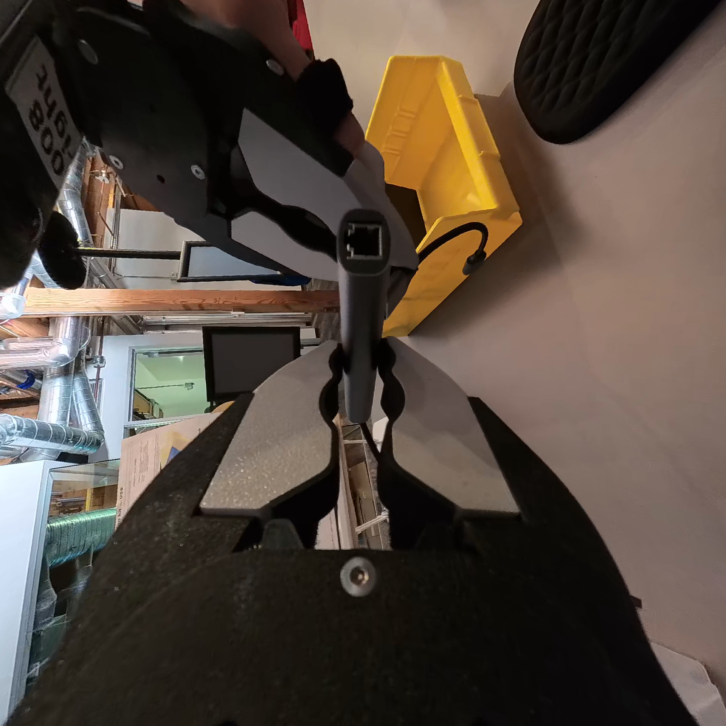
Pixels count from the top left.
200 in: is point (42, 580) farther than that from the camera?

no

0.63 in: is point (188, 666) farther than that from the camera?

yes

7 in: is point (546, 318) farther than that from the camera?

yes

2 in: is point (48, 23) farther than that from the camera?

yes

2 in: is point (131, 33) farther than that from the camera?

yes

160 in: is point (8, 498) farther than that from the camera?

no

